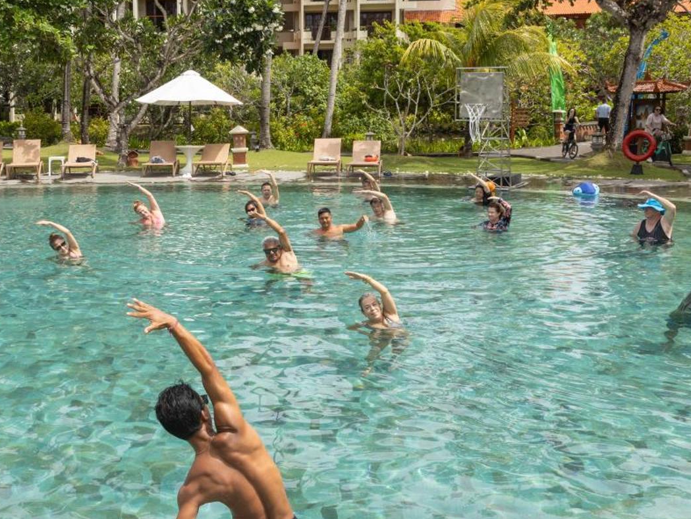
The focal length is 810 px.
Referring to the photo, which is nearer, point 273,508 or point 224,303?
point 273,508

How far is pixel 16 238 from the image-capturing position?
1419 cm

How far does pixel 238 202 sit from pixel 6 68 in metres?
22.5

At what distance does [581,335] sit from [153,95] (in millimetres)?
17302

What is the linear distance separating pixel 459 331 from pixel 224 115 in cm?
2520

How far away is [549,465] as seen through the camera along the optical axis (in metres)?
6.11

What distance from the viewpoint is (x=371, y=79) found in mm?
29983

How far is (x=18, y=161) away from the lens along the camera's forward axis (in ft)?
73.7

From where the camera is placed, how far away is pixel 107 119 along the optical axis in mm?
35884

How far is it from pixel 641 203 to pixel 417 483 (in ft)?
38.8

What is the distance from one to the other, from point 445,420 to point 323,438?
109cm

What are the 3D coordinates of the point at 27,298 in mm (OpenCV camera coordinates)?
(-4172, 516, 10302)

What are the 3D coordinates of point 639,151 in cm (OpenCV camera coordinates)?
(827, -310, 2419)

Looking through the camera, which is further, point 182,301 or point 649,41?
point 649,41

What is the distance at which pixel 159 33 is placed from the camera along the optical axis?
86.2 feet

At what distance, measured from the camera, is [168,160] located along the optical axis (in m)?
24.4

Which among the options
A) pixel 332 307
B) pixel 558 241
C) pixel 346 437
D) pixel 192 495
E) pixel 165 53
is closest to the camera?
pixel 192 495

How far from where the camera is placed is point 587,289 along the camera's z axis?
11233 mm

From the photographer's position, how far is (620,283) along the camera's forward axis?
37.8 ft

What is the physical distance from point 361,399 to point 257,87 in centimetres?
2776

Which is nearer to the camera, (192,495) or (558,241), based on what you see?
(192,495)

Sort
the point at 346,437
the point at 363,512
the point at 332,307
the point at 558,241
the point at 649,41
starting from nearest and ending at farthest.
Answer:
the point at 363,512 < the point at 346,437 < the point at 332,307 < the point at 558,241 < the point at 649,41

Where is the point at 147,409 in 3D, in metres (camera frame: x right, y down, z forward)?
(-1.70, 1.29, 6.90)
